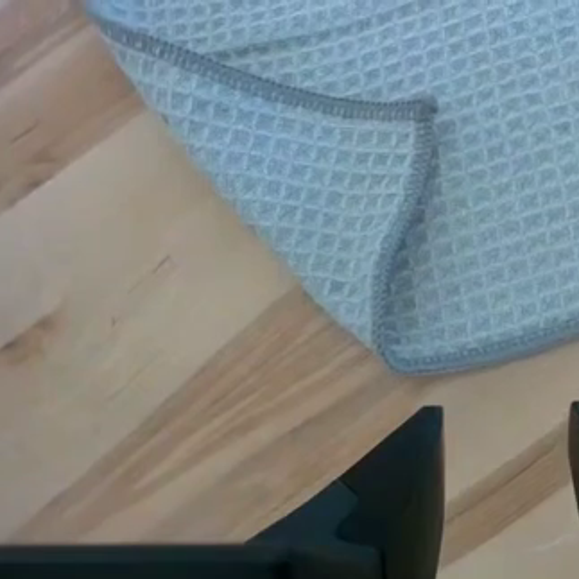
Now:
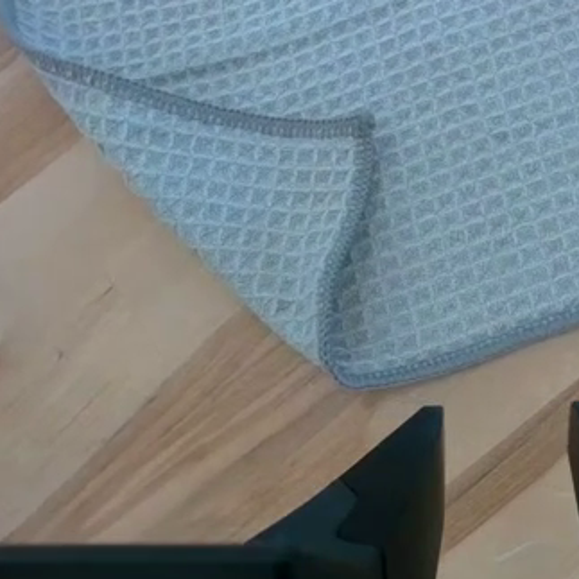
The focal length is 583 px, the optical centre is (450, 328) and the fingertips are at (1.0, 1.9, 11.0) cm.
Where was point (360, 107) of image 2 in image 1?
[421, 91]
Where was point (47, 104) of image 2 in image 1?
[114, 74]
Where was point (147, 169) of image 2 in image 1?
[210, 143]
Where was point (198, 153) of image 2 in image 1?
[259, 129]
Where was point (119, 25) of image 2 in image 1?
out of view
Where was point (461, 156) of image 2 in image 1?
[521, 146]
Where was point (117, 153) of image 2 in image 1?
[181, 126]
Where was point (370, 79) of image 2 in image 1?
[433, 63]
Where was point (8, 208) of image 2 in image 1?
[71, 175]
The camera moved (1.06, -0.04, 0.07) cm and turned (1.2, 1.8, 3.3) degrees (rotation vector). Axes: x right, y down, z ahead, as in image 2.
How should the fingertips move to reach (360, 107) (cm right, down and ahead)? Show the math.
Match in image 1: (421, 91)
Lens distortion: small
Without the rotation = (421, 91) rotated by (-1.2, -1.8, -3.3) degrees = (390, 107)
Parallax in x = 390 − 360 = 30 px
Pixels from centre = 390 − 450 = -60 px
Depth = (focal length × move right − pixels from centre × move ahead) ÷ parallax = (583 × 1.06 − (-60) × 0.07) ÷ 30 = (617.98 − (-4.2)) ÷ 30 = 622.18 ÷ 30 = 20.7 cm
Right of the camera = (x − centre x) × depth ÷ focal length = (360 − 450) × 20.7 ÷ 583 = -3.2 cm
Down from the camera = (y − centre y) × depth ÷ focal length = (107 − 328) × 20.7 ÷ 583 = -7.8 cm
From the fingertips = (right, down, depth) − fingertips = (-3.2, -7.8, 20.7) − (1.0, 1.9, 11.0) = (-4.2, -9.7, 9.7) cm
Between the fingers? no
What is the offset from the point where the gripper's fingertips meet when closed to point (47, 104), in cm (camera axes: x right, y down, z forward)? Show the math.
Match in image 1: (114, 74)
Lens distortion: small
Without the rotation = (114, 74) rotated by (-1.2, -1.8, -3.3) degrees = (78, 104)
Parallax in x = 78 − 47 = 31 px
Pixels from centre = 78 − 450 = -372 px
Depth = (focal length × move right − pixels from centre × move ahead) ÷ parallax = (583 × 1.06 − (-372) × 0.07) ÷ 31 = (617.98 − (-26.04)) ÷ 31 = 644.02 ÷ 31 = 20.8 cm
Right of the camera ≈ -14.6 cm
Down from the camera ≈ -8.1 cm
From the fingertips = (right, down, depth) − fingertips = (-14.6, -8.1, 20.8) − (1.0, 1.9, 11.0) = (-15.6, -10.0, 9.8) cm
Between the fingers? no
